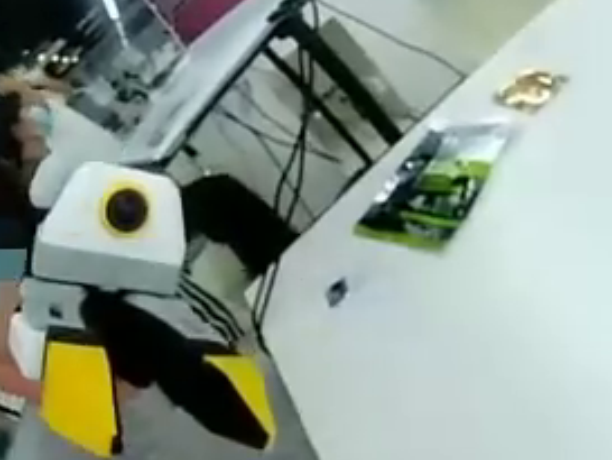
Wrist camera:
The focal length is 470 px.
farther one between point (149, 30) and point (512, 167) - point (149, 30)
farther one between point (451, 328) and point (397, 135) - point (397, 135)
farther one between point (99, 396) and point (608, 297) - point (608, 297)
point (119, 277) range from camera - 242 mm
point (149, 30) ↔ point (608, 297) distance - 5207 mm
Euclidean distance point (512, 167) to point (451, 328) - 154 mm
